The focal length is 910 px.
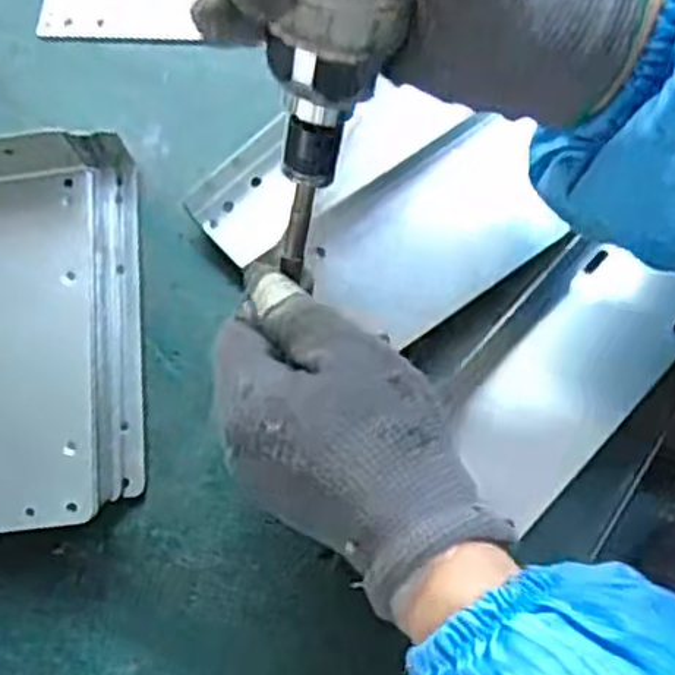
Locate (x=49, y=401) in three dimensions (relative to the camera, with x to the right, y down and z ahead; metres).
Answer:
(-0.120, 0.029, 0.385)

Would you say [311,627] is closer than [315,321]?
No

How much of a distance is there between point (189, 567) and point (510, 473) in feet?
0.46

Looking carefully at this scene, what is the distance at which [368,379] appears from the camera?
0.974 feet

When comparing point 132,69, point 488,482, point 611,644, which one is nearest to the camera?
point 611,644

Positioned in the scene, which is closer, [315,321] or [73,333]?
[315,321]

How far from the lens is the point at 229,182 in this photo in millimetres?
434

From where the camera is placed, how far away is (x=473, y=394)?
38.2cm

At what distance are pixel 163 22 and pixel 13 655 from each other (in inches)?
12.08

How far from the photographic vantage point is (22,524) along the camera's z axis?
36.4 centimetres

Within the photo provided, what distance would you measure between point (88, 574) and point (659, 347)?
258 millimetres

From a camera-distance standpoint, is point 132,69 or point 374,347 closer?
point 374,347

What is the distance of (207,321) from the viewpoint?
0.42 metres

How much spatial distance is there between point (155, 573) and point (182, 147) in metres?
0.20

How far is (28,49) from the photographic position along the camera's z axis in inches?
19.19

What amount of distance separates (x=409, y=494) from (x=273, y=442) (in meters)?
0.05

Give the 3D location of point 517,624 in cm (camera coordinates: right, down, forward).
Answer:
(5.4, 8.6, 26.1)

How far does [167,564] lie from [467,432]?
13.9 cm

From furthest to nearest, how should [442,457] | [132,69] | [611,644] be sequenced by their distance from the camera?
[132,69] → [442,457] → [611,644]

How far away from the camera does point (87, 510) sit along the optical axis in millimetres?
364

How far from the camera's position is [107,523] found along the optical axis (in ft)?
1.27

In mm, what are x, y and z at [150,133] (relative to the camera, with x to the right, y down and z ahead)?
(-89, -94, 460)

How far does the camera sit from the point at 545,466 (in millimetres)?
363
